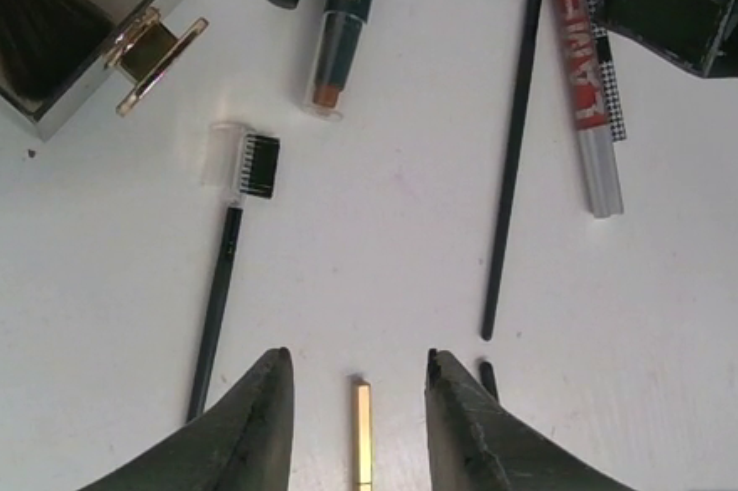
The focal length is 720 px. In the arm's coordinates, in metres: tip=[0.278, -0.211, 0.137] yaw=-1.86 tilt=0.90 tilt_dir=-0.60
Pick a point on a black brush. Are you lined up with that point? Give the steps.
Black brush: at (49, 24)
Where the gripper would land if lowered vertically: (238, 316)
Gap right in the image ≈ -0.062 m
Gap up in the image ≈ 0.096 m
Image right, in the arm's axes = (cos(yaw), sin(yaw)) = (cos(-1.86), sin(-1.86)) = (-0.285, -0.958)
Image up, in the arm's axes = (-sin(yaw), cos(yaw)) = (0.958, -0.285)
Move = gap right * image right + gap up * image up = -0.062 * (-0.285, -0.958) + 0.096 * (0.958, -0.285) = (0.110, 0.032) m
Target = tip + move = (0.278, -0.211) + (0.110, 0.032) = (0.388, -0.179) m
Length of the move = sqrt(0.110^2 + 0.032^2) = 0.115 m
Lined up (within 0.02 m)? 0.115 >= 0.02, so no
